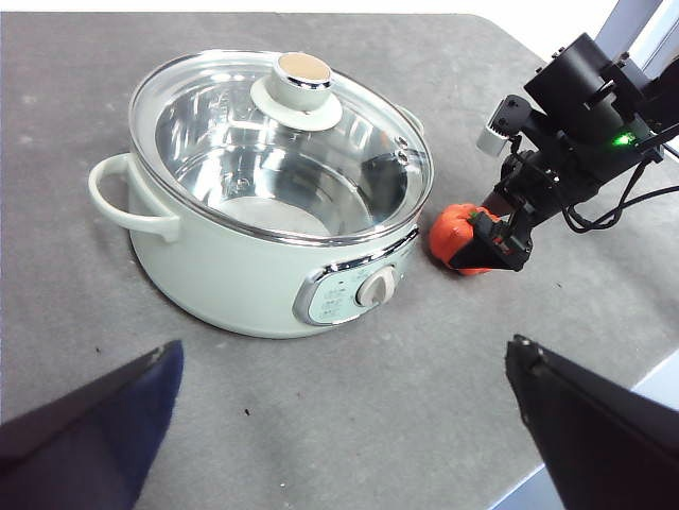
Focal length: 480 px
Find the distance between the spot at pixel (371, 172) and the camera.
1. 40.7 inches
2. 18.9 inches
2.
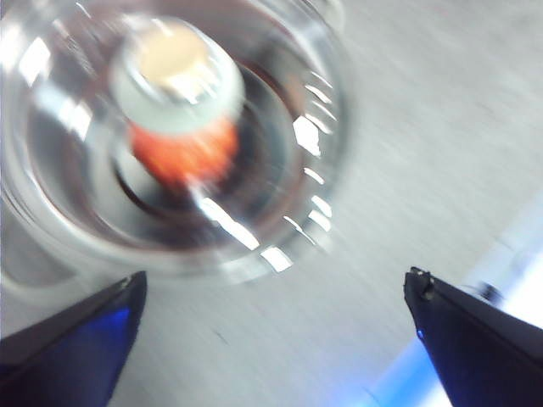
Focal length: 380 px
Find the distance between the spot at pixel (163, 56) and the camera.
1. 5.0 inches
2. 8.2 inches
2.
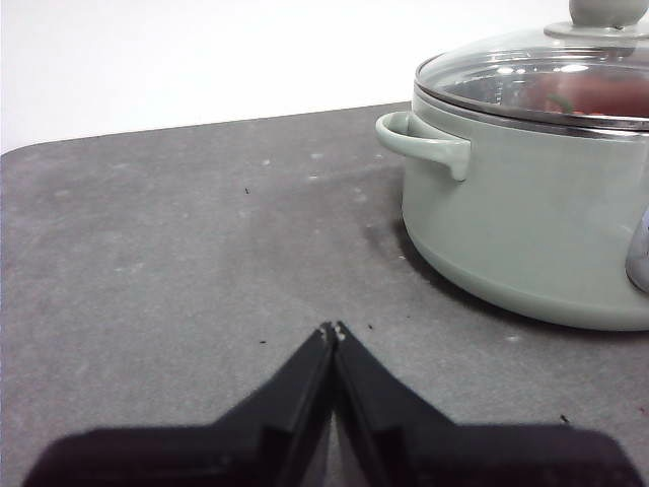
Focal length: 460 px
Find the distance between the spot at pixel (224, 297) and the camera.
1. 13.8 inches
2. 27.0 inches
1.
